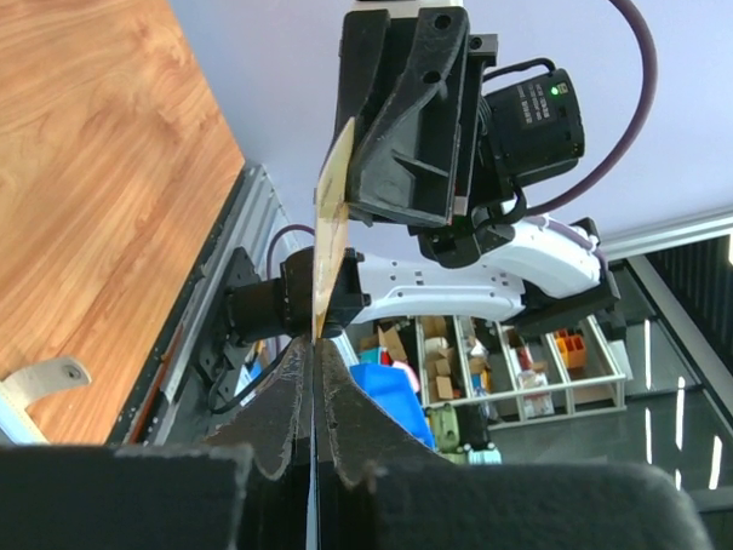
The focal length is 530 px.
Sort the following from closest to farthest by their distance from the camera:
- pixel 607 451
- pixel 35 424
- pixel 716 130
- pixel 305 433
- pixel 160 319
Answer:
pixel 305 433, pixel 35 424, pixel 160 319, pixel 716 130, pixel 607 451

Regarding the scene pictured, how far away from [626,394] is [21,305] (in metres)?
5.12

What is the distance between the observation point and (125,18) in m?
0.50

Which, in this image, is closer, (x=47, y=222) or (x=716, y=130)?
(x=47, y=222)

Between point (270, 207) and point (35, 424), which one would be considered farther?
point (270, 207)

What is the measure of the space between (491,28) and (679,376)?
4.90 meters

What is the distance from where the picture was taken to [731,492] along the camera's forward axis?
160.88 inches

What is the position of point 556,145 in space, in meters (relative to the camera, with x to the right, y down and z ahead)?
(0.111, -0.076, 0.320)

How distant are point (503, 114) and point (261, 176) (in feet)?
1.68

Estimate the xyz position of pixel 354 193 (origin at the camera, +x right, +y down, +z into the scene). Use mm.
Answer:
(-5, -33, 211)

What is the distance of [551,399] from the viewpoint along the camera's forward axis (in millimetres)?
4694

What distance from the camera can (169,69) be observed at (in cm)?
57.0

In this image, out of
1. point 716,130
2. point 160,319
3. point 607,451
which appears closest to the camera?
point 160,319

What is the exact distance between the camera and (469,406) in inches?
184.80

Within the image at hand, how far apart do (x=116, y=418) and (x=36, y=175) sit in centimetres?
18.0

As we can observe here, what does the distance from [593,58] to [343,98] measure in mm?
590

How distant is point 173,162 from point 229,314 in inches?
6.63

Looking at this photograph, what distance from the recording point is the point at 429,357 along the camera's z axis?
5.26 meters

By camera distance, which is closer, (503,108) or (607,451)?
(503,108)

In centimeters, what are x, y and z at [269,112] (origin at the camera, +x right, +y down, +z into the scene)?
(-13.8, -23.0, 73.4)

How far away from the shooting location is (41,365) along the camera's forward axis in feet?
0.92

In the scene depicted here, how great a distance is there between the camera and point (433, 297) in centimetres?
54.6

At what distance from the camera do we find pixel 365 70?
0.785 feet
